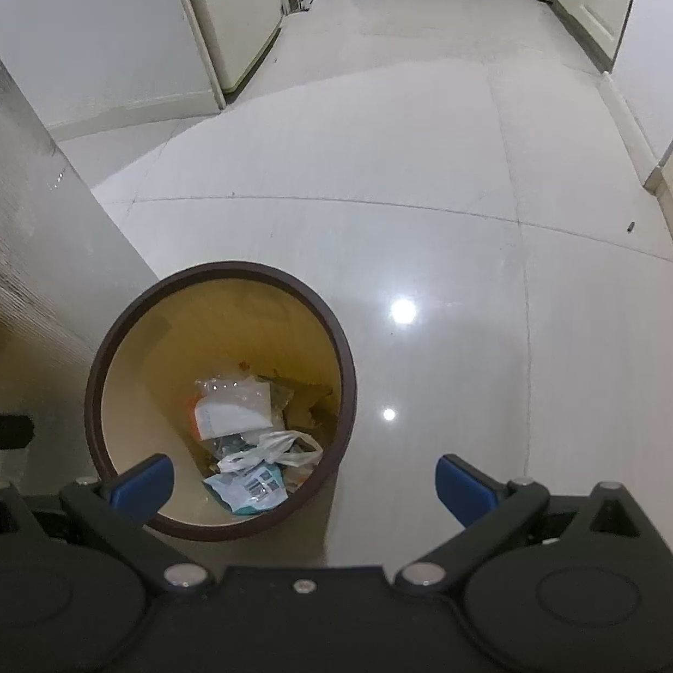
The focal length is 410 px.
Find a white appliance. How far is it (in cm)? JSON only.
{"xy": [237, 12], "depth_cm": 73.6}
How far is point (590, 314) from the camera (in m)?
0.565
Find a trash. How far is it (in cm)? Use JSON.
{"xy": [255, 490], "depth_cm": 44.4}
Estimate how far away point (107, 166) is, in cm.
85.8
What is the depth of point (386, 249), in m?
0.655
